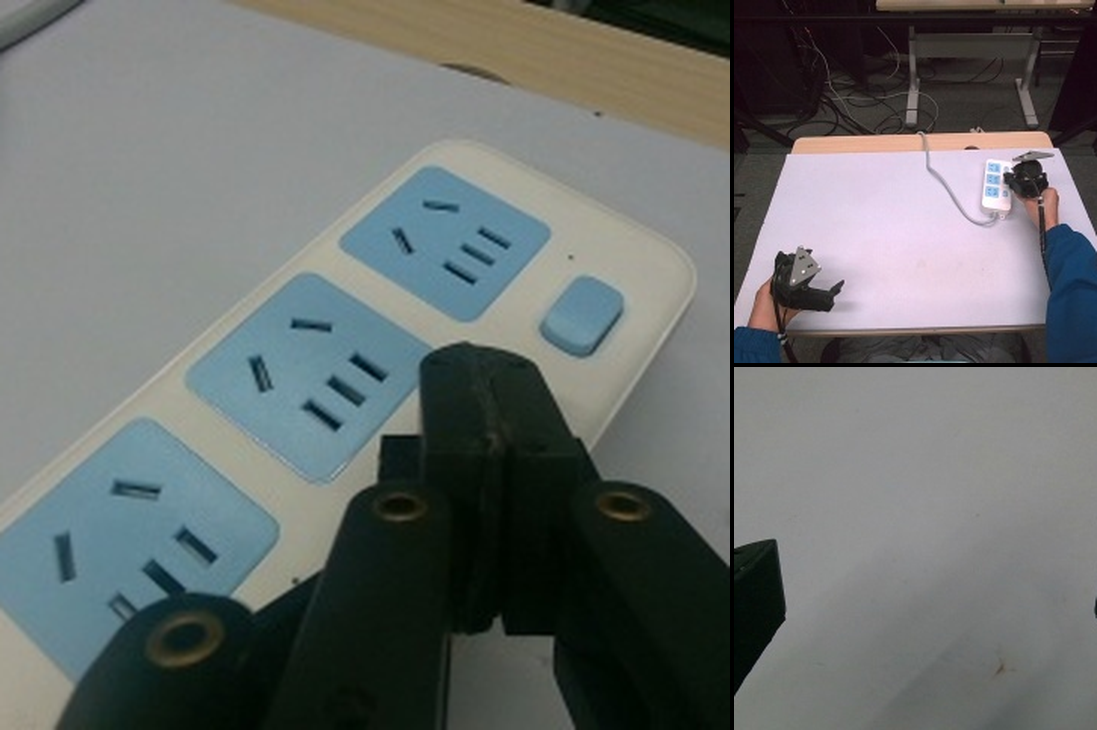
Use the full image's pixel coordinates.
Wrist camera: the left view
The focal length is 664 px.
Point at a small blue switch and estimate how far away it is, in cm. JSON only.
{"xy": [579, 318], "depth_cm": 12.8}
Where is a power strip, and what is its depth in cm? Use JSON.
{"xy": [624, 256], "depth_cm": 13.9}
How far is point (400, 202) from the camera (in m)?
0.145
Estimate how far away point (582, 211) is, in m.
0.146
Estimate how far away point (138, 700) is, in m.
0.052
